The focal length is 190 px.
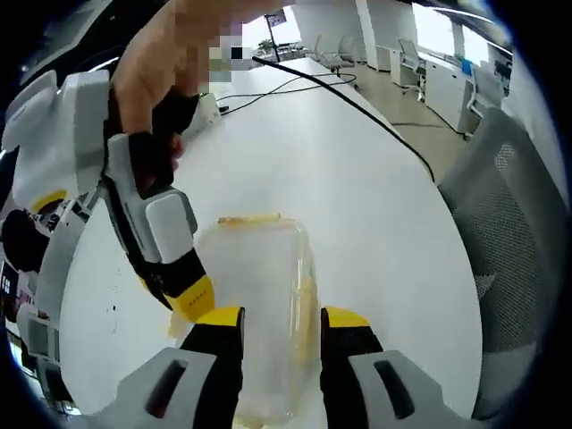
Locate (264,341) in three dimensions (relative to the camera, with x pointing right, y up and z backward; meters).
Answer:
(-0.019, -0.125, -0.168)

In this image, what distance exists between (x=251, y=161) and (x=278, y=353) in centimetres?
31.7

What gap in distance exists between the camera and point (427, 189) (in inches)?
8.61

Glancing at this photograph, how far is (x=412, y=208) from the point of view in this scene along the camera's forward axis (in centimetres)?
20.9

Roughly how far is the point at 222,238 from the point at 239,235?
2.7 cm

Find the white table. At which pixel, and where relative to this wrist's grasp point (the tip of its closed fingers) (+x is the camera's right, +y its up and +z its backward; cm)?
(357,197), offset (10.4, 8.4, -11.7)

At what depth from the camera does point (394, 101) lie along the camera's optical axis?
203.7 cm

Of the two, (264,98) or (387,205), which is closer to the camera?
(387,205)

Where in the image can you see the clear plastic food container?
[259,277]

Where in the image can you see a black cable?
[360, 108]

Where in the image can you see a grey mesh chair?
[514,241]

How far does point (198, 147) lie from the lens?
1.512 ft

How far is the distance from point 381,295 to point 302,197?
0.166 metres

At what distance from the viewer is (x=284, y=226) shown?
24.4 centimetres

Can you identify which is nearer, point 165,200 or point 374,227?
point 165,200

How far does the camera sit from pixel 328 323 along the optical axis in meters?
0.082

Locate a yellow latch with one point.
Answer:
[250,218]

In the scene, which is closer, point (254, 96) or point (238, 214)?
point (238, 214)

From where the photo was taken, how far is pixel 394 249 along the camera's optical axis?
0.618 ft

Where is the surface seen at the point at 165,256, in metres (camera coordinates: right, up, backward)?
(-0.057, -0.017, -0.078)

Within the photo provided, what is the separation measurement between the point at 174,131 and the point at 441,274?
0.293 meters

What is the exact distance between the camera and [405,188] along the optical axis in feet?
0.754
